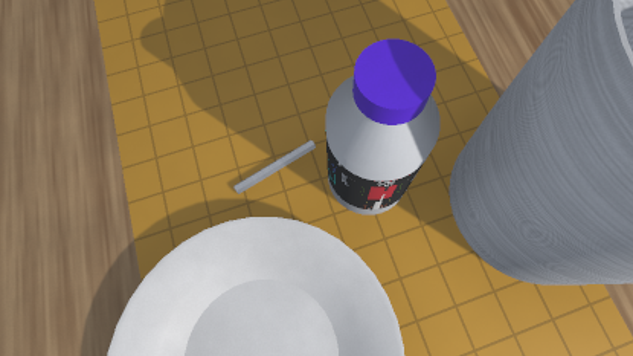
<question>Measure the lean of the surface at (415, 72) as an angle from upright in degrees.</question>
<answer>90 degrees.</answer>
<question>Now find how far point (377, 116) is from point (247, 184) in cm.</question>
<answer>13.1 centimetres.</answer>
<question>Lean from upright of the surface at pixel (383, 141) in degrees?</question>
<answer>28 degrees.</answer>
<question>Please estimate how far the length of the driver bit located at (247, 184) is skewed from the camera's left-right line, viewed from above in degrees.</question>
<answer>32 degrees.</answer>
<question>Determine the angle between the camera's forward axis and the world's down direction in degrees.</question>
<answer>18 degrees.</answer>
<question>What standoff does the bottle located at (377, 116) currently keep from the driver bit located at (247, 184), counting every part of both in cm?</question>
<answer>1.3 centimetres.</answer>
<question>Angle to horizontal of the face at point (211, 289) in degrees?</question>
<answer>27 degrees.</answer>
